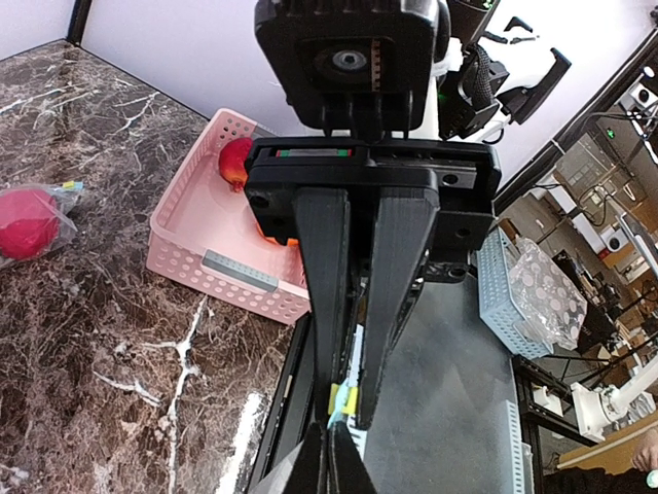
Q: Measure the spot at pixel x=529, y=371 to the spot at pixel x=529, y=219, straight line. (Unit: inches)
A: 136.4
Q: How far into the scene is the spot at pixel x=529, y=371, counting from the camera (inches)?
A: 25.7
Q: Estimate the camera's range to the spot at pixel x=529, y=219. (Unit: inches)
A: 137.4
Q: How far is the spot at pixel x=270, y=375 away from the spot at pixel x=438, y=416 (inches)?
A: 10.5
